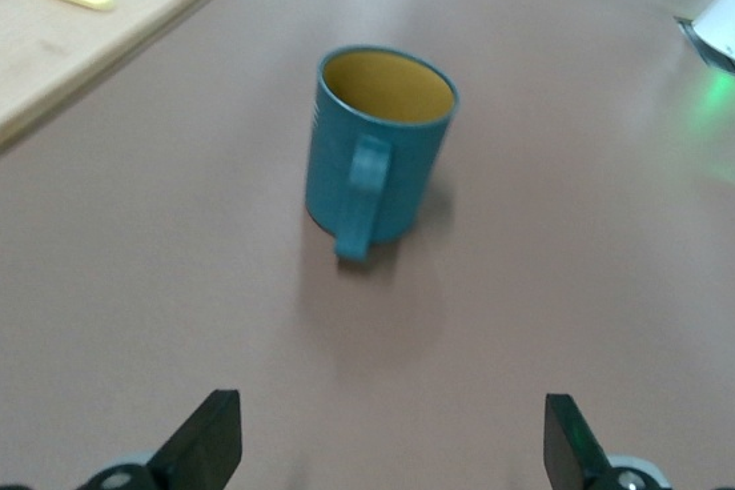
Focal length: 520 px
The gripper's remaining advance to be level with the cup at column 386, row 107 is 175 mm.
The up/down move of the end effector in its own frame that lines it up with the handle at column 372, row 160 is 77 mm up.
The up/down move of the end effector in its own frame that lines it up with the cup at column 386, row 107 is 111 mm up.
The handle at column 372, row 160 lies to the gripper's left.
For alignment with the cup at column 386, row 107, the direction of travel is left.
To bring the tool in line with the cutting board at column 57, row 44, nudge it left.
Only counting the approach direction, the handle at column 372, row 160 is forward of the fingertip plane by 98 mm.
Along the tool axis, the cutting board at column 57, row 44 sits beyond the tool tip by 210 mm.
